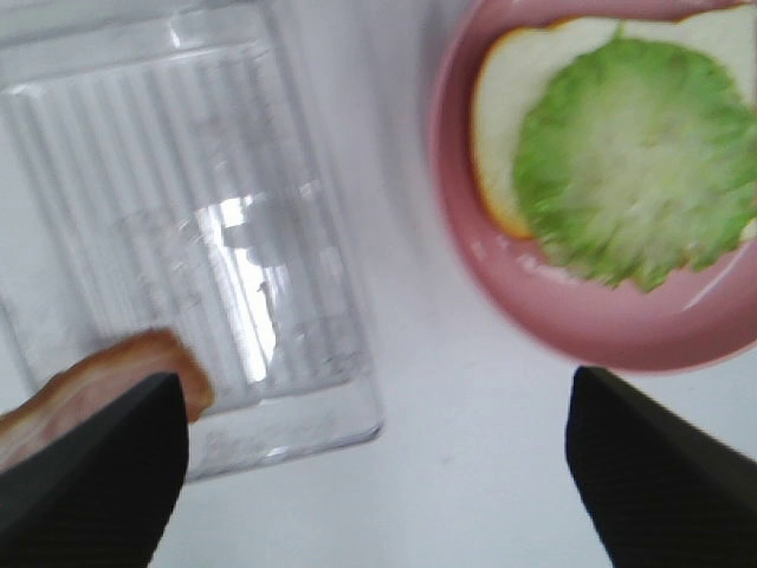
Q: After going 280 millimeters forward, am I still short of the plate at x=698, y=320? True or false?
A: False
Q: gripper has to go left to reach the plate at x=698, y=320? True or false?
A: False
